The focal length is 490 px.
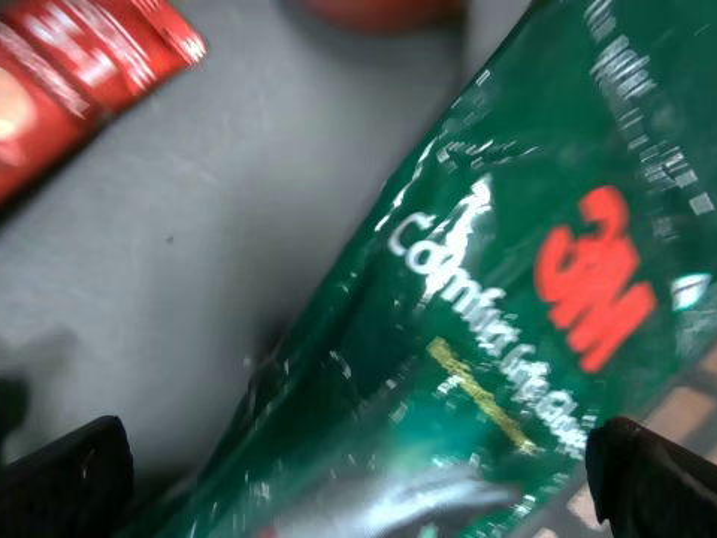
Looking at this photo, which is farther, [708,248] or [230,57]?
[708,248]

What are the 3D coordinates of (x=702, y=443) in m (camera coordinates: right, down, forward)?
(0.113, 0.057, 0.156)

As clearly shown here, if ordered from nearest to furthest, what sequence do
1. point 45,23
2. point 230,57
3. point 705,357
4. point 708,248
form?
point 45,23, point 230,57, point 708,248, point 705,357

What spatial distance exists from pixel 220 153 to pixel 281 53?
3.3 cm

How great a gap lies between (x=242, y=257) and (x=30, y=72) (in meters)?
0.067

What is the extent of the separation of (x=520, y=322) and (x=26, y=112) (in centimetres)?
13.3

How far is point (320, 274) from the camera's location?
150 mm

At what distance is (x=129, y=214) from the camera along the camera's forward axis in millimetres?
133

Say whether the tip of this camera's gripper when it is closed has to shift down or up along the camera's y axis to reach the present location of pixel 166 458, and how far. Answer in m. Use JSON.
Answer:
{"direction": "down", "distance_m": 0.024}

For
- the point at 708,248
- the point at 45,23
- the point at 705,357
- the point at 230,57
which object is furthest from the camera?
the point at 705,357

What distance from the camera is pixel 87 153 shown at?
127 millimetres

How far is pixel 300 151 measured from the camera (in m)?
0.142

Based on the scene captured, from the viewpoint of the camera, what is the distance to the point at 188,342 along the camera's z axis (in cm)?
14.4

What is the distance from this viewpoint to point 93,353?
5.41 inches

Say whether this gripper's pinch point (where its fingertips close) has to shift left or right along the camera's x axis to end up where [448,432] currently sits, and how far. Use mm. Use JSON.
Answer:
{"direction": "right", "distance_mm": 24}

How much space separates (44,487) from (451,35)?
0.148 metres

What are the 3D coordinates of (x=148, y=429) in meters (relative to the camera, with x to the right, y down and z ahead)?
(-0.063, 0.048, 0.145)

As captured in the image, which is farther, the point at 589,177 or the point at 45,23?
the point at 589,177

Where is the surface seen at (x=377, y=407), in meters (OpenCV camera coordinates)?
(0.005, 0.037, 0.130)

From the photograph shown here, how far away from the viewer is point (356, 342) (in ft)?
0.435

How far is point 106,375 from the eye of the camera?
139mm

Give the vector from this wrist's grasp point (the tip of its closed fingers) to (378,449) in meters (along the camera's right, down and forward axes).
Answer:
(0.005, 0.015, 0.035)

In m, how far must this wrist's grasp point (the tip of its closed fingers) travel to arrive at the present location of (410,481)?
0.047

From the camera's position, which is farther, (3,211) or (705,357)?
(705,357)

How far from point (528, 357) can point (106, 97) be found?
130 millimetres

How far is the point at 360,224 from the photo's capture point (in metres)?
0.145

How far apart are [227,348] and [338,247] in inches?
1.79
